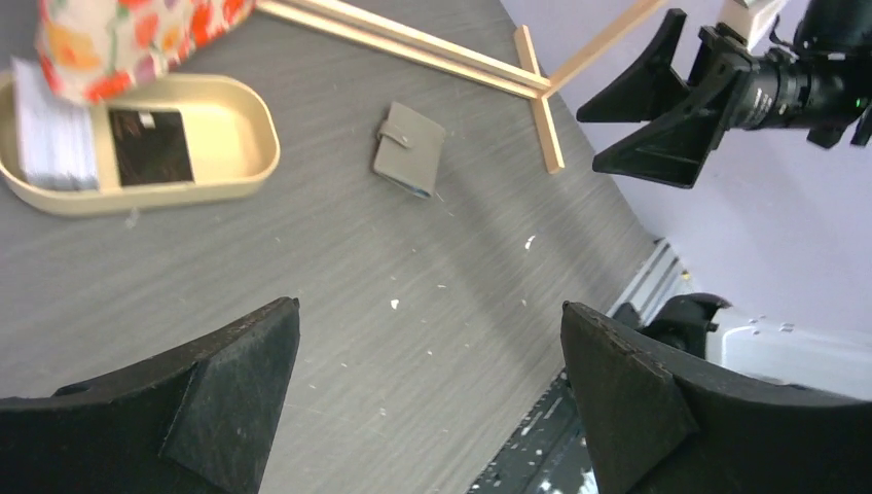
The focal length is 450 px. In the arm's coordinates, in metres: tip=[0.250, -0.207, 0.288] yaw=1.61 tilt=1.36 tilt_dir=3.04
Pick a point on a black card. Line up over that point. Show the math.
Black card: at (152, 156)
Where the gripper would land: (255, 396)
Offset right in the picture: about -0.116 m
Offset up in the picture: about 0.176 m
Picture right, in the arm's axes = (cos(yaw), sin(yaw)) = (cos(1.61), sin(1.61)) = (-0.039, 0.999)
Picture up, in the arm's axes = (-sin(yaw), cos(yaw)) = (-0.999, -0.039)
Move = offset right * picture right + offset up * picture up = -0.116 * (-0.039, 0.999) + 0.176 * (-0.999, -0.039) = (-0.171, -0.123) m
New position = tip + move = (0.250, -0.207) + (-0.171, -0.123) = (0.079, -0.330) m
Distance to move = sqrt((-0.171)^2 + (-0.123)^2) = 0.211 m
Lined up to begin with (within 0.02 m)? 0.211 >= 0.02, so no
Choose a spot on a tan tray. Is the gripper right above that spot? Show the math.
Tan tray: at (231, 136)
Where the gripper would land: (255, 396)
Offset right in the picture: about -0.063 m
Offset up in the picture: about 0.223 m
Picture right, in the arm's axes = (cos(yaw), sin(yaw)) = (cos(1.61), sin(1.61)) = (-0.039, 0.999)
Picture up, in the arm's axes = (-sin(yaw), cos(yaw)) = (-0.999, -0.039)
Move = offset right * picture right + offset up * picture up = -0.063 * (-0.039, 0.999) + 0.223 * (-0.999, -0.039) = (-0.220, -0.072) m
New position = tip + move = (0.250, -0.207) + (-0.220, -0.072) = (0.030, -0.279) m
Distance to move = sqrt((-0.220)^2 + (-0.072)^2) = 0.231 m
Lined up (within 0.02 m)? 0.231 >= 0.02, so no
